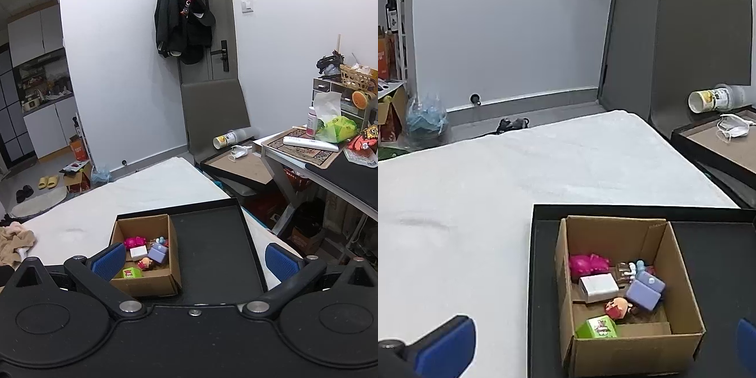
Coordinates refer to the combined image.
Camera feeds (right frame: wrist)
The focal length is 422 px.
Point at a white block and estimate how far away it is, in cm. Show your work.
Location: (598, 288)
Endpoints: (581, 291), (616, 284)
Span in the image = √((616 - 581)² + (291 - 284)²) = 36 px
Physical span ≈ 5.1 cm
Distance = focal length · physical span / span in the image = 422 · 5.1 / 36 = 59.8 cm
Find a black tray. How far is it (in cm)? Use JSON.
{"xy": [731, 273], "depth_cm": 67.0}
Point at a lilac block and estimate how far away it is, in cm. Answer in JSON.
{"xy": [644, 294], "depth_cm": 55.5}
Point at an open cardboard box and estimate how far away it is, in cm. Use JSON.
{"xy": [629, 352], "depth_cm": 45.4}
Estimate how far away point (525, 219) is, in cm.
71.2
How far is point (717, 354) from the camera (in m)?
0.550
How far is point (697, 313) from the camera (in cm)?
47.9
